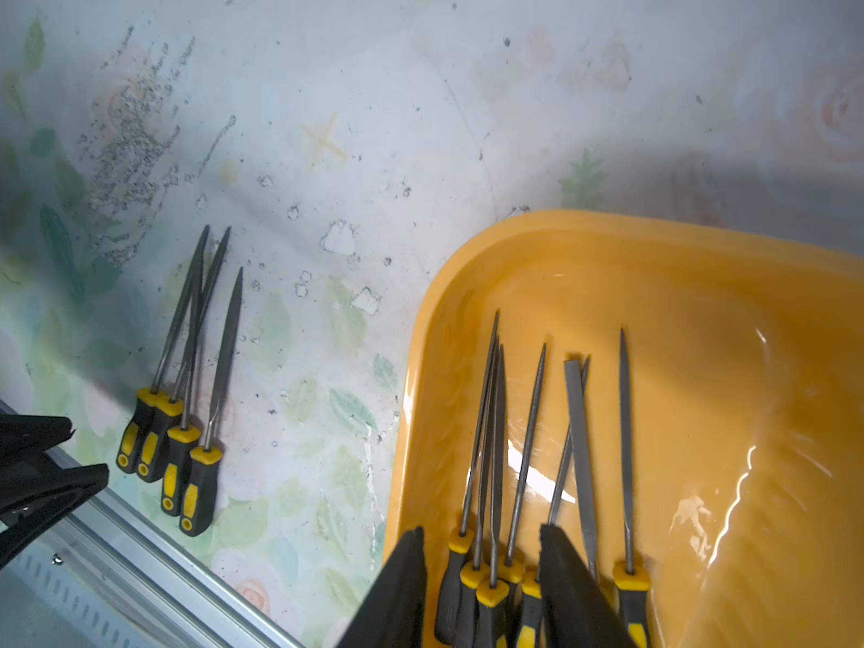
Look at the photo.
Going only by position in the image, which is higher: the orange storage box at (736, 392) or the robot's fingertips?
The orange storage box at (736, 392).
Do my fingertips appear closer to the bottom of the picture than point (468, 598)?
No.
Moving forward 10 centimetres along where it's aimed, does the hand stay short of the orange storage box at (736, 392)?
No.
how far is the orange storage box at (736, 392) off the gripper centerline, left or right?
Right: 121 millimetres.
